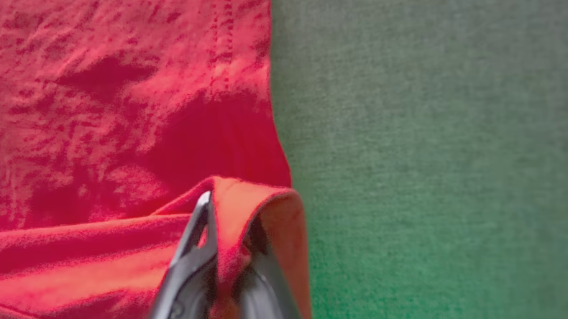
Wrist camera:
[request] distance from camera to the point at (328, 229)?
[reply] ~11 cm
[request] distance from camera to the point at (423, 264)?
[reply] ~11 cm
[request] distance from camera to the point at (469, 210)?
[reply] ~11 cm
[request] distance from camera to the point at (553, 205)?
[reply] ~10 cm
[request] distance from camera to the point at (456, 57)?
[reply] ~11 cm
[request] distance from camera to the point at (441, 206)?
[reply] ~11 cm
